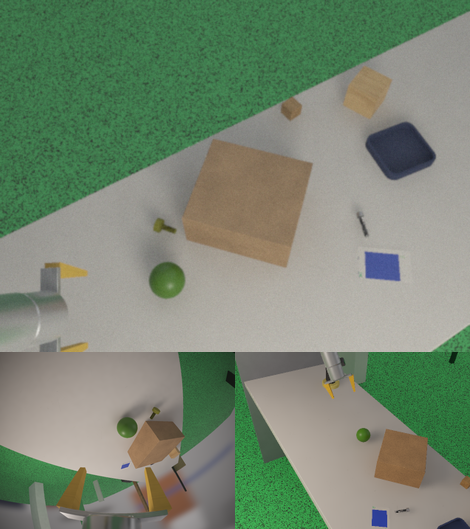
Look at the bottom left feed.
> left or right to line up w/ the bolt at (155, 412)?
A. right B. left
A
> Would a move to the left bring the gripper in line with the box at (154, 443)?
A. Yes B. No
B
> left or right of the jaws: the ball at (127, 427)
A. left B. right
B
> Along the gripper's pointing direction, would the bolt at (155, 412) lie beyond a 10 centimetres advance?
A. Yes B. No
A
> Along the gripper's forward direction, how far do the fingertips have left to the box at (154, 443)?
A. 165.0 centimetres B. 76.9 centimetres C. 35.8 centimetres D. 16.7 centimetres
D
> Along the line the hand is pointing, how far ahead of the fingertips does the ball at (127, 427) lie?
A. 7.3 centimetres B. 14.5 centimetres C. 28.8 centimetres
B
